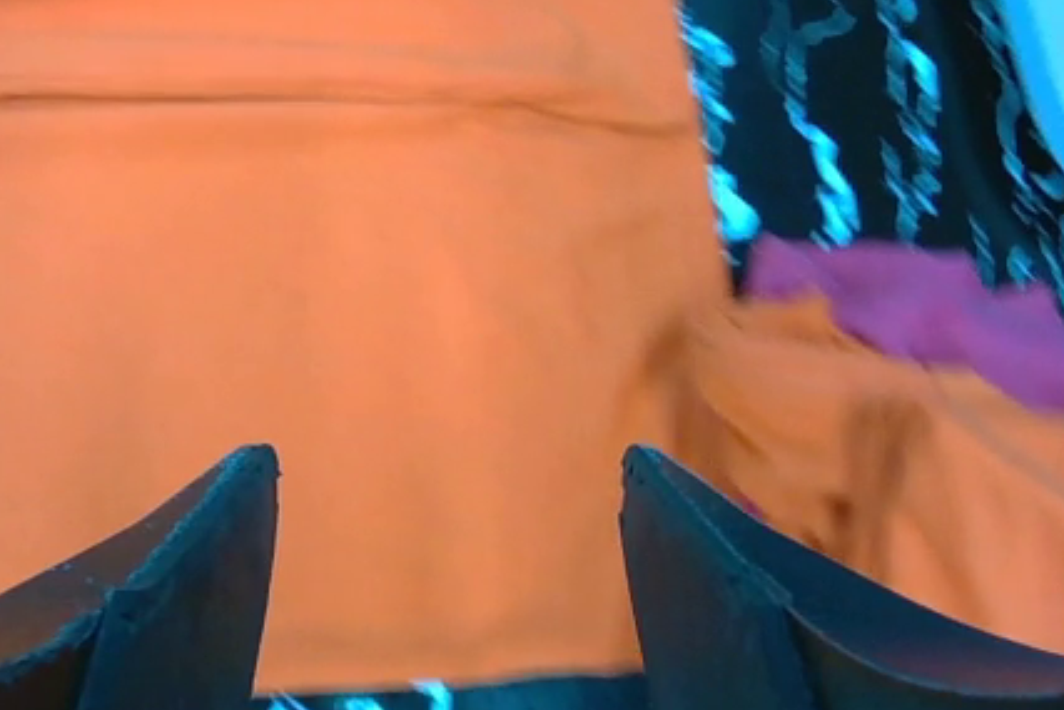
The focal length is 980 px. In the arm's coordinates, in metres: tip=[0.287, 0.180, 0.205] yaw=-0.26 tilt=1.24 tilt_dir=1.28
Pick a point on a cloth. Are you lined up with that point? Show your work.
Cloth: at (923, 307)
Where the gripper would land if it went straight down: (387, 606)
Gap right in the image ≈ 0.166 m
Gap up in the image ≈ 0.087 m
Image right, in the arm's axes = (cos(yaw), sin(yaw)) = (cos(-0.26), sin(-0.26)) = (0.966, -0.257)
Image up, in the arm's axes = (-sin(yaw), cos(yaw)) = (0.257, 0.966)
Move = gap right × image right + gap up × image up = 0.166 × (0.966, -0.257) + 0.087 × (0.257, 0.966) = (0.183, 0.041) m
New position = tip + move = (0.287, 0.180) + (0.183, 0.041) = (0.470, 0.221) m
Length of the move = √(0.183² + 0.041²) = 0.188 m
Lined up (within 0.02 m)? 0.188 ≥ 0.02, so no
